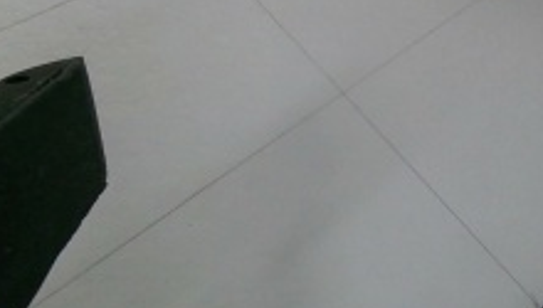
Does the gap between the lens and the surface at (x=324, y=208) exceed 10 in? no
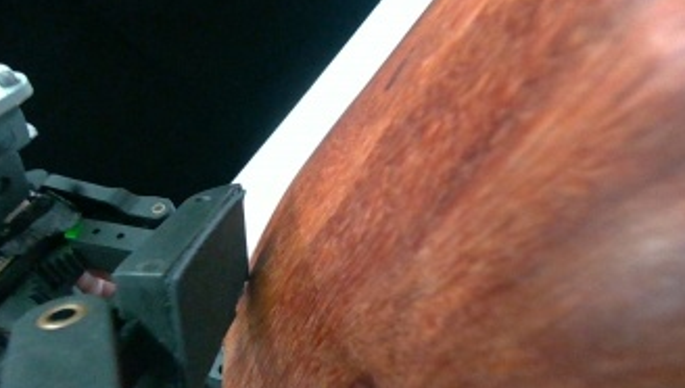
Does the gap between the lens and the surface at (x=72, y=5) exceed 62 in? no
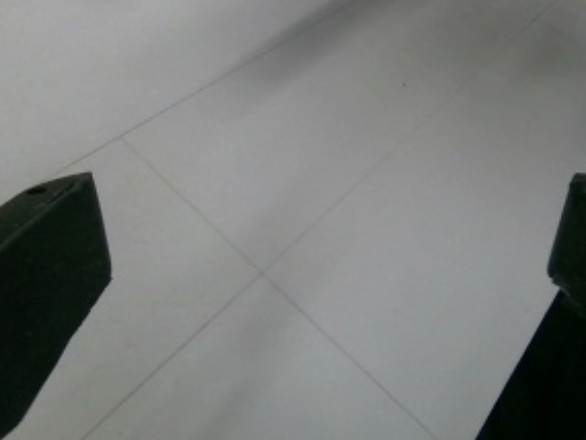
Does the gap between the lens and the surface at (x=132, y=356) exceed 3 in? yes
